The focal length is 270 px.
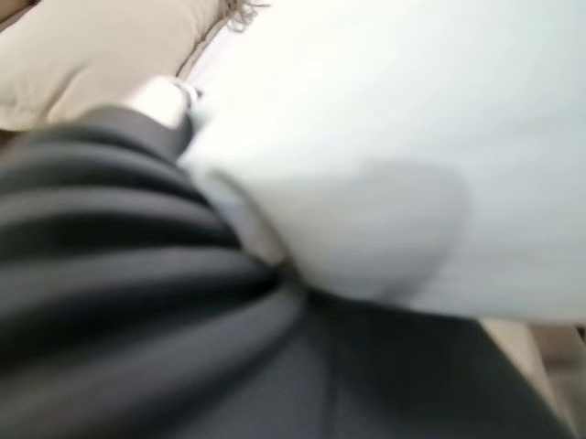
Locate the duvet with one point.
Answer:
(394,136)

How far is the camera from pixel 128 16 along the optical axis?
495mm

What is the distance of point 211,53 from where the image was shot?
553mm

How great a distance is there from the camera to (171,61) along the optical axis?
525 mm
